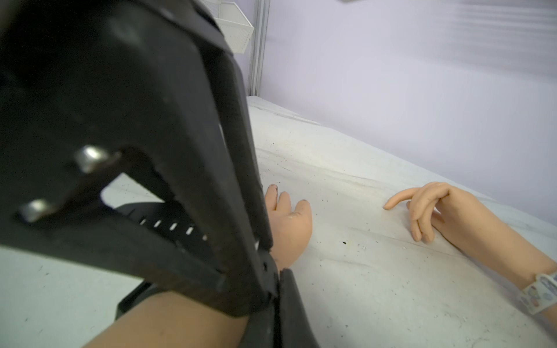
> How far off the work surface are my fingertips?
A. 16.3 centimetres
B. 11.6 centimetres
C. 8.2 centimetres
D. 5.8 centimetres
C
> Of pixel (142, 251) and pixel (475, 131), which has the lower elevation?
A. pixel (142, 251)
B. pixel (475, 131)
B
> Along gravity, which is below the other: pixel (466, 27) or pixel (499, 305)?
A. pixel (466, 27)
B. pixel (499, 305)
B
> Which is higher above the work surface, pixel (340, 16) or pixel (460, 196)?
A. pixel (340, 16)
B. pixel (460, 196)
A
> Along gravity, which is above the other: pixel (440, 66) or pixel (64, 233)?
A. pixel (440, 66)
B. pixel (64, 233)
A
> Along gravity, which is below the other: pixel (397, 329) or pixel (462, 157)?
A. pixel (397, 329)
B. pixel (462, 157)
A
